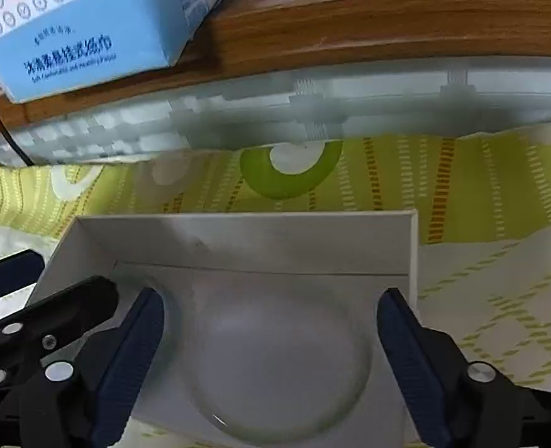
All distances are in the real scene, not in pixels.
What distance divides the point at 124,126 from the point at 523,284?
1.021 feet

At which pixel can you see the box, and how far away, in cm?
(260, 240), 17.6 cm

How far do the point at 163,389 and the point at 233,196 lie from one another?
0.389 feet

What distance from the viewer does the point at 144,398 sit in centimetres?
17.0

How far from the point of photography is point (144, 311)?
0.103m

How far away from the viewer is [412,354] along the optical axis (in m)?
0.086

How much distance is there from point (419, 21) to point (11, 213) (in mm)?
372

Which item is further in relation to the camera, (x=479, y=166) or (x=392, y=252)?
(x=479, y=166)

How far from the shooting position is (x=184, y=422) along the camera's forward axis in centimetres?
15.8

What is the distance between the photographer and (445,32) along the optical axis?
0.521 ft

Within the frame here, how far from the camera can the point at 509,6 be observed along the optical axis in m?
0.138

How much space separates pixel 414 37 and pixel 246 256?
0.137 metres

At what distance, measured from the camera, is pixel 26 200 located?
12.22 inches

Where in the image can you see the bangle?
(265, 436)

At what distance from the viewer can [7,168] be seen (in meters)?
0.316

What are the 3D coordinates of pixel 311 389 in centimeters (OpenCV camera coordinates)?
(1.5, 6.9, 15.1)

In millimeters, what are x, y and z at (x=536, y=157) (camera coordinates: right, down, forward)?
(142, -34, 173)

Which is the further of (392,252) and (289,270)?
(289,270)

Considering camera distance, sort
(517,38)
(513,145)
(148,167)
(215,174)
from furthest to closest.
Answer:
(148,167) > (215,174) > (513,145) > (517,38)
